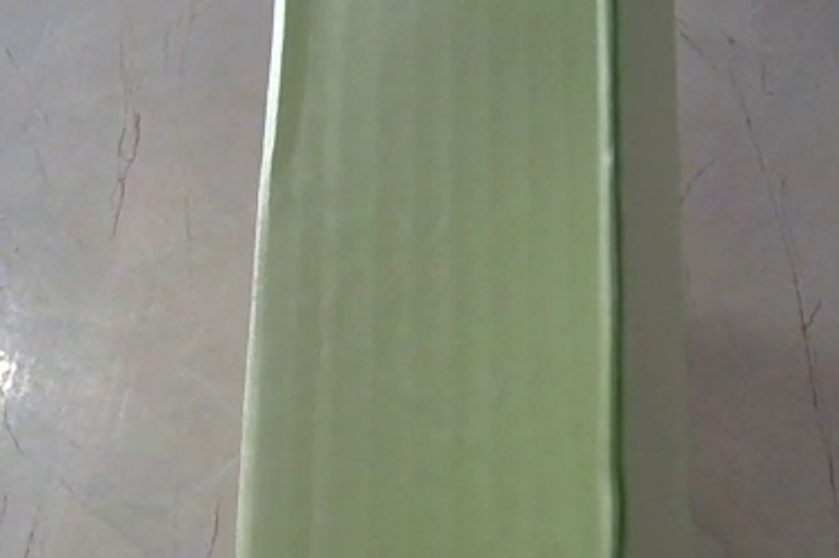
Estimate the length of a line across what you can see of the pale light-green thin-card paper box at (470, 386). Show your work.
True size ≈ 4.0 cm
Edges: (250, 386), (684, 386)
Size in pixels = 684 - 250 = 434 px
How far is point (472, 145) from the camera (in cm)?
8.2
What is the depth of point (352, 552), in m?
0.074
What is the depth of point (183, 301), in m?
0.197
